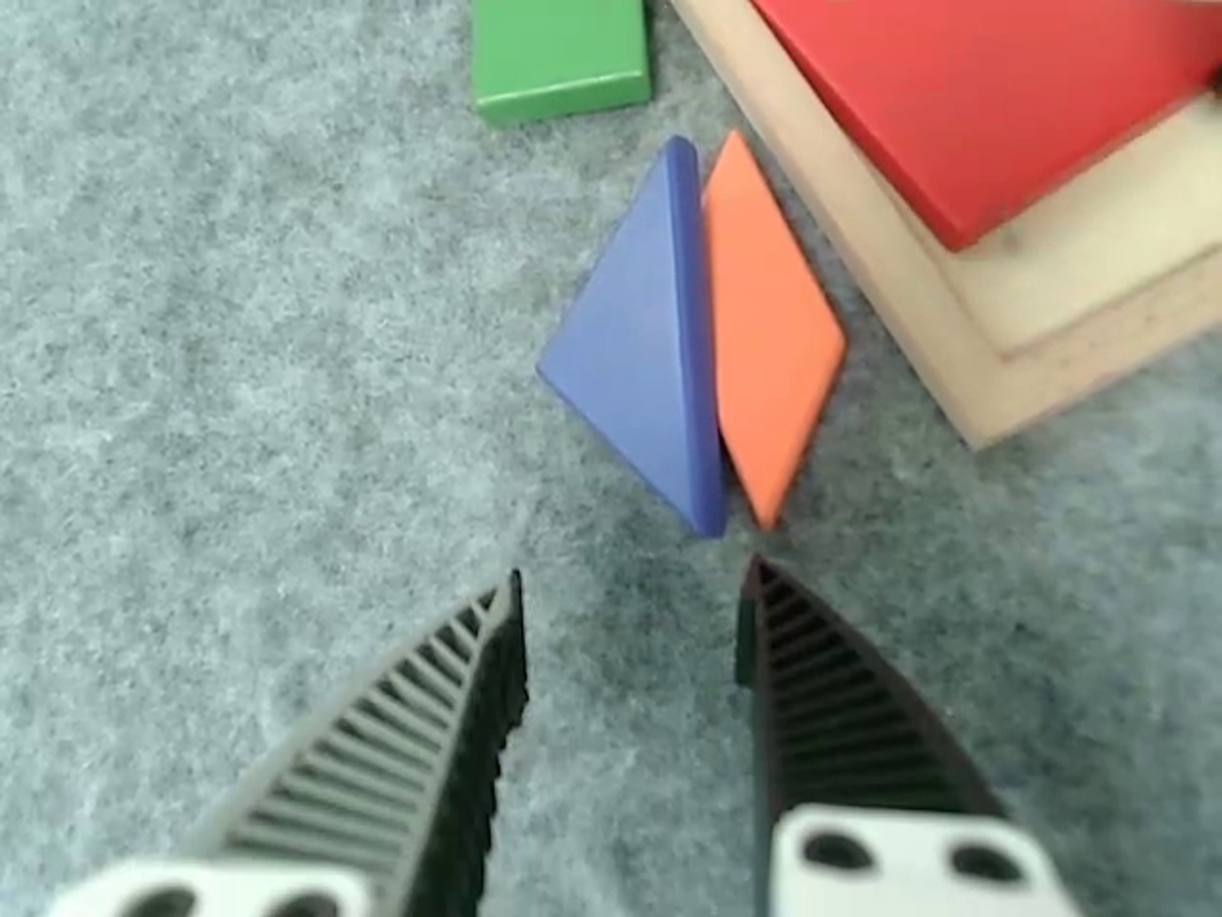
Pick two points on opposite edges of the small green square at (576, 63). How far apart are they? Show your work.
True size ≈ 3.4 cm
Opposite edges: (472, 63), (652, 63)
Size in pixels = 652 - 472 = 180 px
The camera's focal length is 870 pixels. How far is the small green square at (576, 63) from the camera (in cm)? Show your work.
Depth = focal length * true size / size in pixels = 870 * 3.4 / 180 = 16.4 cm
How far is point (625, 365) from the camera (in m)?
0.14
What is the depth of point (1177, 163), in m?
0.14
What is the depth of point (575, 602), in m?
0.15
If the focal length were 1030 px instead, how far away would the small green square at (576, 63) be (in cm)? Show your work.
Depth = focal length * true size / size in pixels = 1030 * 3.4 / 180 = 19.5 cm
